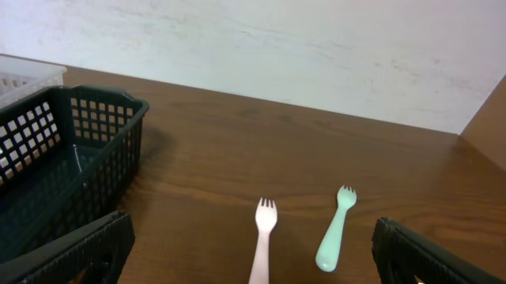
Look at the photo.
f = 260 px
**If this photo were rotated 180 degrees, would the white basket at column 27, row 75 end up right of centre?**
Yes

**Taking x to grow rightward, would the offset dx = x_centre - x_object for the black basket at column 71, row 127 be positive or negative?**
Positive

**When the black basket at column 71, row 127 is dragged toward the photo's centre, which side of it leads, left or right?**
Right

